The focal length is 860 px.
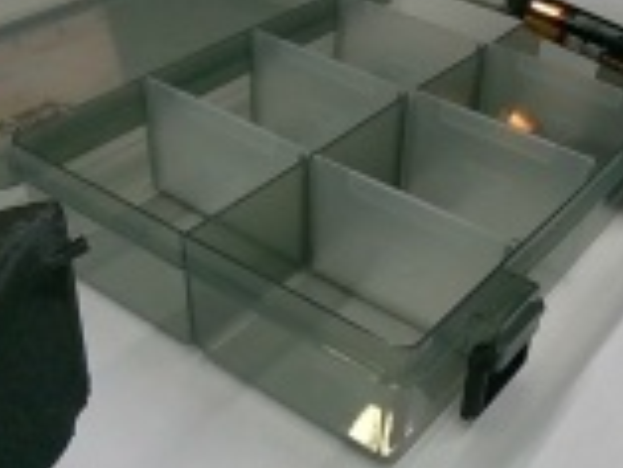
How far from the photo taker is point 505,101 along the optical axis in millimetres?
300

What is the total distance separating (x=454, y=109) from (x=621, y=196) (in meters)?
0.070

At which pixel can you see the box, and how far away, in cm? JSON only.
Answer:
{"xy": [335, 228], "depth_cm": 24.1}

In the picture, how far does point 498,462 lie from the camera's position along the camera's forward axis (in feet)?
0.669

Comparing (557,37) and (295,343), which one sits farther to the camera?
(557,37)

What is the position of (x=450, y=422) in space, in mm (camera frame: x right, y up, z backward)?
(36, -48, -213)

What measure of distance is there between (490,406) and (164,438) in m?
0.082

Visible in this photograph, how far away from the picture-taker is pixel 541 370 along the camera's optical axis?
0.751ft

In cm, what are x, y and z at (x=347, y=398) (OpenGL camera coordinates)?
(0.9, -3.8, -19.8)

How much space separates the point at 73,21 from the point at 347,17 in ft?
0.447

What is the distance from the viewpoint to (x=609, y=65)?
282 millimetres

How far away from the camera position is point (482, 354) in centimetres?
19.8

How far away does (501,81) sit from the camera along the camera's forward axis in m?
0.298

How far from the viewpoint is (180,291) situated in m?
0.220

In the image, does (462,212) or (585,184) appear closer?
(585,184)

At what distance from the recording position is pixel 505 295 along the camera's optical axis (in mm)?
198

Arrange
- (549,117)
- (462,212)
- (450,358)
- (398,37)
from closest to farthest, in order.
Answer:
(450,358)
(462,212)
(549,117)
(398,37)
